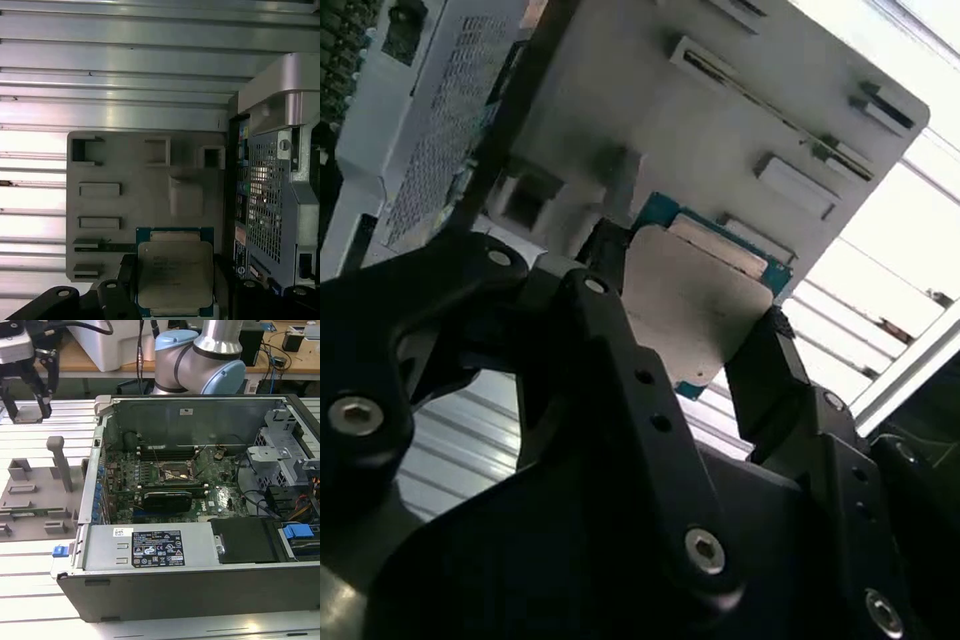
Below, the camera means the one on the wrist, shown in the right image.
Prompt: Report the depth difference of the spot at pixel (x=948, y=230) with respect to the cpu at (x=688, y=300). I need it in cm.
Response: Looks like 21.7 cm.

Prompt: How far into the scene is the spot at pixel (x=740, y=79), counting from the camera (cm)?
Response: Looks like 31.5 cm.

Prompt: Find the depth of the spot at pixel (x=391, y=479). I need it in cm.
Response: Looks like 6.5 cm.

